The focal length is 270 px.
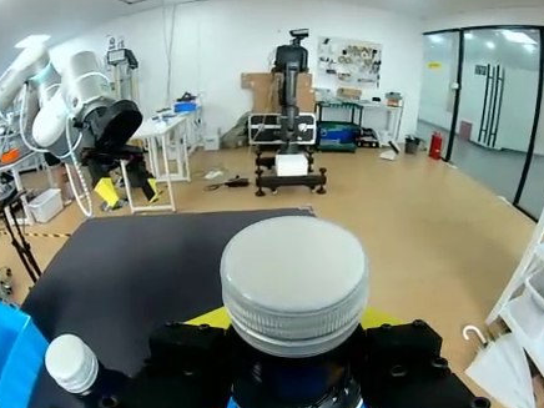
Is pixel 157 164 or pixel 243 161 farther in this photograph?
pixel 243 161

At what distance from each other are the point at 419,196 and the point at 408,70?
2885mm

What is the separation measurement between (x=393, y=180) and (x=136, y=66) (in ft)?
13.732

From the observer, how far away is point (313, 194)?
2.556 m

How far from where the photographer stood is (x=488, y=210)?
7.074 ft

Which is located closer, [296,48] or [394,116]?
[296,48]

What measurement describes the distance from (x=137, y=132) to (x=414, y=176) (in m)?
3.120

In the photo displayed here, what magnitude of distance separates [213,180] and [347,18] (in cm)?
342.0

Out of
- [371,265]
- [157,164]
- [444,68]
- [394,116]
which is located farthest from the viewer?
[394,116]

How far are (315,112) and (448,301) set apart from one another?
311.2 cm

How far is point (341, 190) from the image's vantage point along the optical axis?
2.634m

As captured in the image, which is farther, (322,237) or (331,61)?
(331,61)

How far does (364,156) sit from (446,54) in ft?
7.952

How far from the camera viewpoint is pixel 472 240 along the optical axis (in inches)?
68.54

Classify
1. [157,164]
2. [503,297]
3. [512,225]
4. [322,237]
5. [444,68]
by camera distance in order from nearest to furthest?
[322,237]
[503,297]
[512,225]
[157,164]
[444,68]

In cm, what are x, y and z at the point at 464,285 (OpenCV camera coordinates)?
(124.1, 53.6, 132.8)

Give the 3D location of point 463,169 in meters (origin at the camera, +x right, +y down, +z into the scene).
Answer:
(2.876, -0.559, 3.218)

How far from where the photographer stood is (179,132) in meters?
2.763

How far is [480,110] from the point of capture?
2.697 m

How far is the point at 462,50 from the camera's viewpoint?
2787 mm

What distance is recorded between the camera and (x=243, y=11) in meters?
3.369

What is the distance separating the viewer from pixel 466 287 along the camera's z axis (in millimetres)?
1306

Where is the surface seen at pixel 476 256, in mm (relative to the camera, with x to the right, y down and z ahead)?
(1547, 404, 1553)
